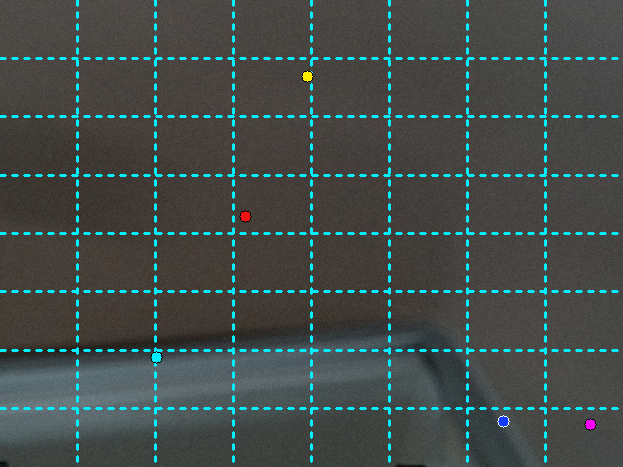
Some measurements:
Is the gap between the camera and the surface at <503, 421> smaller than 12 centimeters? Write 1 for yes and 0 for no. 0
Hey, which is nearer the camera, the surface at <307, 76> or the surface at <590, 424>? The surface at <307, 76>.
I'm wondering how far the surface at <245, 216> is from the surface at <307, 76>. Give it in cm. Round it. 6 centimeters.
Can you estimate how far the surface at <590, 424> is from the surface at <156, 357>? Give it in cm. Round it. 27 centimeters.
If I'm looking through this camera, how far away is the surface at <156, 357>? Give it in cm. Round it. 30 centimeters.
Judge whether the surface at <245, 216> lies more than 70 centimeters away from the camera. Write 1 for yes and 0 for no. 0
